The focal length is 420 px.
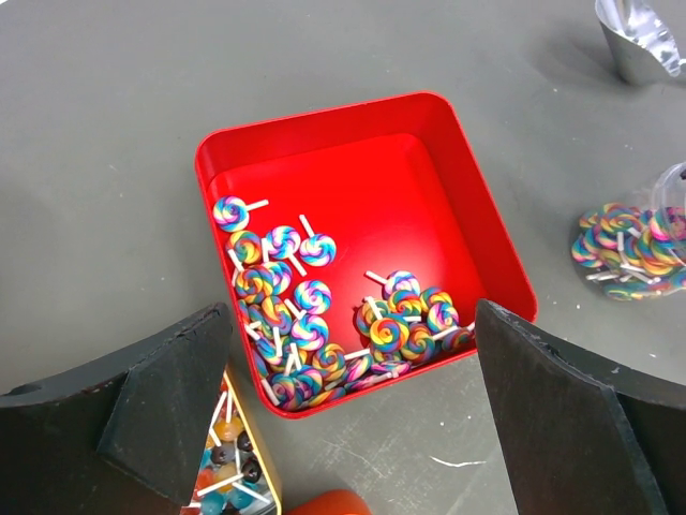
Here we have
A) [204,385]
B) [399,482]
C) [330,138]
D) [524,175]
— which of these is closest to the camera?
[204,385]

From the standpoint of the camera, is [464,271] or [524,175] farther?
[524,175]

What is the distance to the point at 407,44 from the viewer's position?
383 mm

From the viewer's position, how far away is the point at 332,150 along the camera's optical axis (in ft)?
1.105

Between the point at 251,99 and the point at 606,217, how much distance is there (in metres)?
0.297

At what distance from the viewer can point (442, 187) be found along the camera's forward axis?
0.341 meters

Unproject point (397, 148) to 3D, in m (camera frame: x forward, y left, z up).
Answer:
(0.347, -0.040, 0.091)

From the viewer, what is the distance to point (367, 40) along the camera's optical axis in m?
0.378

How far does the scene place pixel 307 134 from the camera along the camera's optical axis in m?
0.304

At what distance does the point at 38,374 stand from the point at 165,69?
0.248m

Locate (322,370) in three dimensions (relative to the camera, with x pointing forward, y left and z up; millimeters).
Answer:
(278, 18, -75)

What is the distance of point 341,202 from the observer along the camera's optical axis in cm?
32.7

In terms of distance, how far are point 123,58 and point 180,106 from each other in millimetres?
64

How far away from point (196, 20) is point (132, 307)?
0.249 m

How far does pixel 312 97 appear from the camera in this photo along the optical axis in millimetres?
354

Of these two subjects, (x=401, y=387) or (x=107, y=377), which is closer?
(x=107, y=377)

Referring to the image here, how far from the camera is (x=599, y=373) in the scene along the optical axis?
83mm
